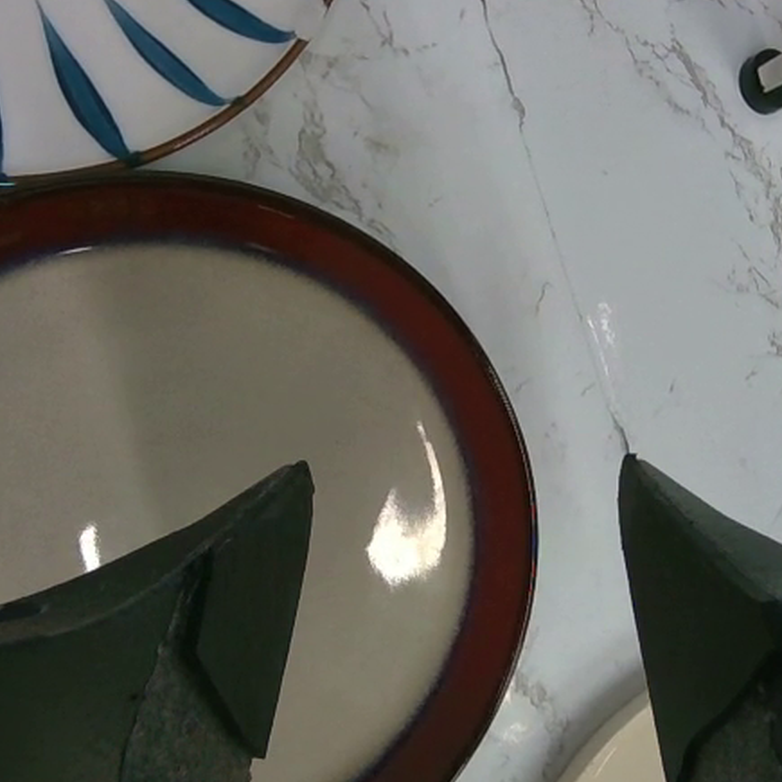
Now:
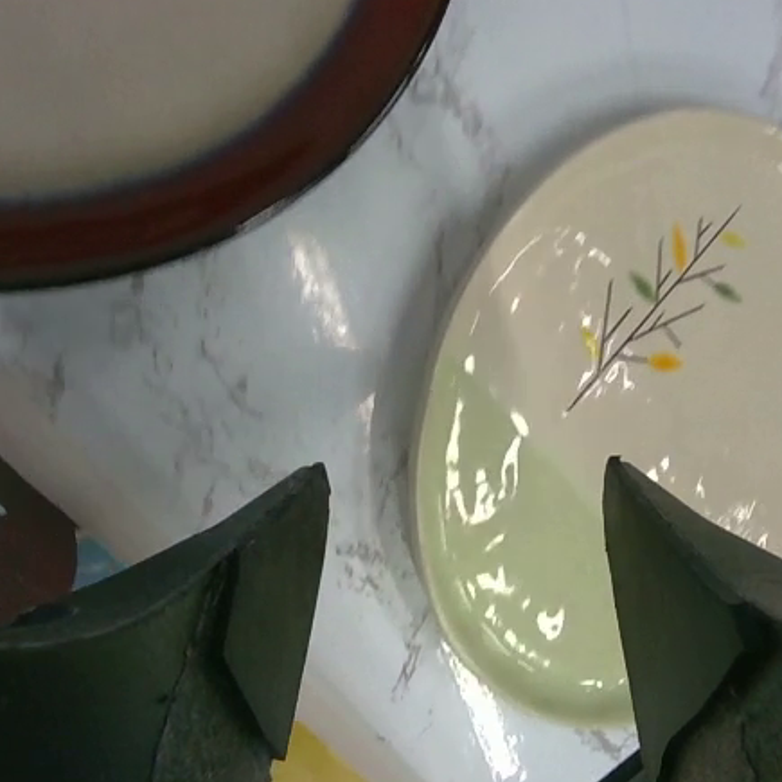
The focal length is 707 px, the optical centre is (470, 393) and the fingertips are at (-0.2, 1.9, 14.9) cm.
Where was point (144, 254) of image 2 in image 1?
out of view
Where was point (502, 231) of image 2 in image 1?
[574, 781]
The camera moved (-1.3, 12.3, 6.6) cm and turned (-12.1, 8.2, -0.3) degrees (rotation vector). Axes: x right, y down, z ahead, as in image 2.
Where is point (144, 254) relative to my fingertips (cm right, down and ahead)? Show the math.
Match in image 1: out of view, so can't triangulate
Depth by eye ≈ 13.6 cm
Right of the camera = (x − centre x) × depth / focal length = (144 − 470) × 13.6 / 707 = -6.3 cm
Down from the camera = (y − centre y) × depth / focal length = (254 − 393) × 13.6 / 707 = -2.7 cm
From the fingertips = (right, down, depth) − fingertips = (-6.3, -2.7, 13.6) − (-0.2, 1.9, 14.9) = (-6.1, -4.6, -1.3) cm
Would the fingertips close on that exact spot? no
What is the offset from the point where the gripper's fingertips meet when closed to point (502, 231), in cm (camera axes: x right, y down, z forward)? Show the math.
Match in image 1: (574, 781)
Lens distortion: small
With the camera's turn undone = (574, 781) rotated by (12.1, -8.2, 0.3) degrees = (466, 602)
Shift in y = 602 − 231 = 371 px
Pixels from centre = 602 − 393 = 209 px
Depth = (focal length × move down − pixels from centre × move ahead) / shift = (707 × 12.3 − 209 × 6.6) / 371 = (8696.1 − 1379.4) / 371 = 7316.7 / 371 = 19.7 cm
Right of the camera = (x − centre x) × depth / focal length = (502 − 470) × 19.7 / 707 = 0.9 cm
Down from the camera = (y − centre y) × depth / focal length = (231 − 393) × 19.7 / 707 = -4.5 cm
From the fingertips = (right, down, depth) − fingertips = (0.9, -4.5, 19.7) − (-0.2, 1.9, 14.9) = (1.1, -6.4, 4.8) cm
Would the fingertips close on that exact spot? no
